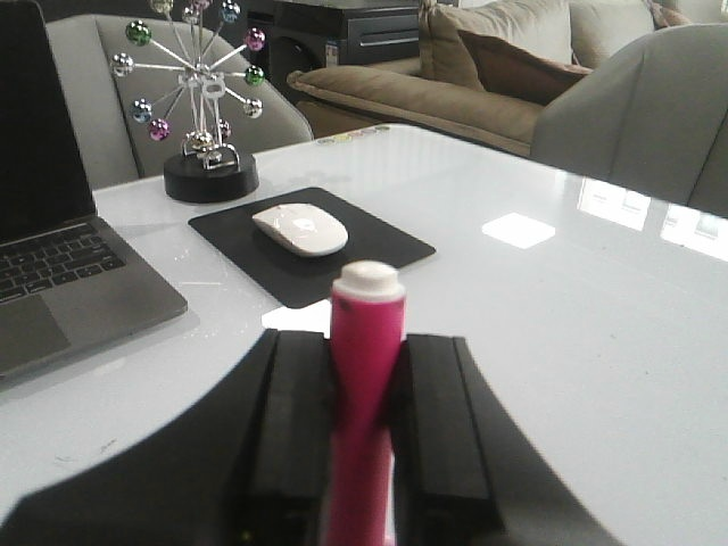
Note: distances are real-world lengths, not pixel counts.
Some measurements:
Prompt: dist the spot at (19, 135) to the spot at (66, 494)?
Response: About 0.532 m.

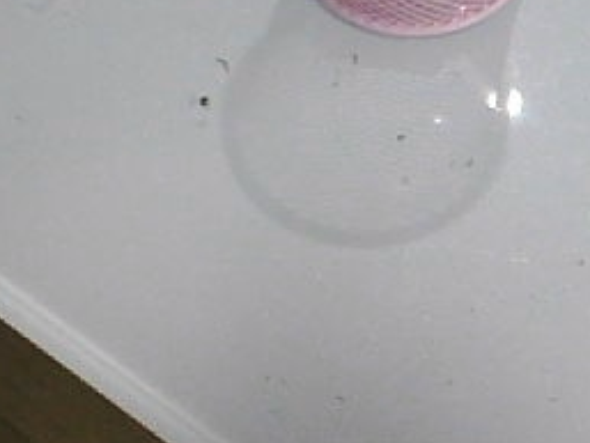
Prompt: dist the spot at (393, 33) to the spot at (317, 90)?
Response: About 0.033 m.

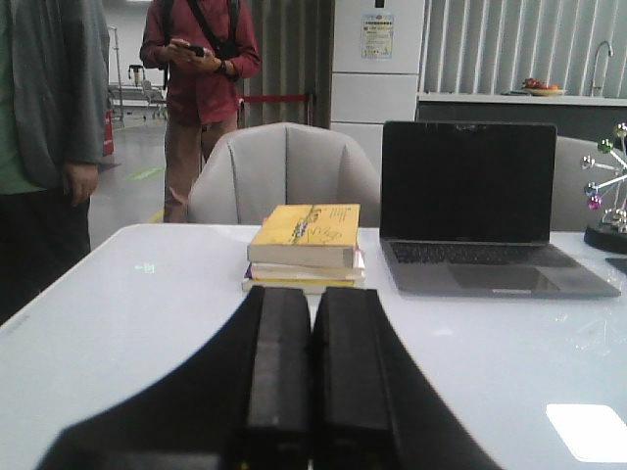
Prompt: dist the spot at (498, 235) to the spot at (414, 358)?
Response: About 0.422 m.

